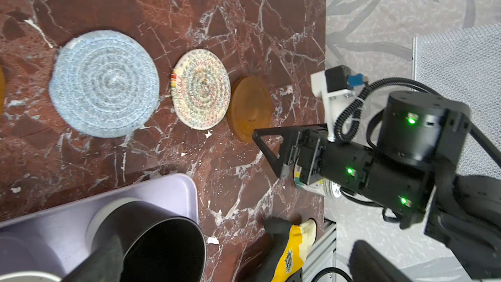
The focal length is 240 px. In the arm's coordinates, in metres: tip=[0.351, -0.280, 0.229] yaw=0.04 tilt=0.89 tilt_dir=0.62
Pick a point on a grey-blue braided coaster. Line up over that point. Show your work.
Grey-blue braided coaster: pixel (105, 84)
Spot straight below the gripper: (77, 168)
Error right in the image ≈ 0.025 m
Error up in the image ≈ 0.080 m
Image right, in the arm's axes = (cos(yaw), sin(yaw)) = (cos(0.04), sin(0.04)) = (0.999, 0.040)
Image up, in the arm's axes = (-sin(yaw), cos(yaw)) = (-0.040, 0.999)
Move = error right · image right + error up · image up = 0.025 · (0.999, 0.040) + 0.080 · (-0.040, 0.999) = (0.022, 0.081) m
Target = tip + move = (0.351, -0.280) + (0.022, 0.081) = (0.373, -0.199) m
Length of the move = √(0.022² + 0.081²) = 0.084 m
Already lined up (within 0.02 m)? 0.084 ≥ 0.02, so no
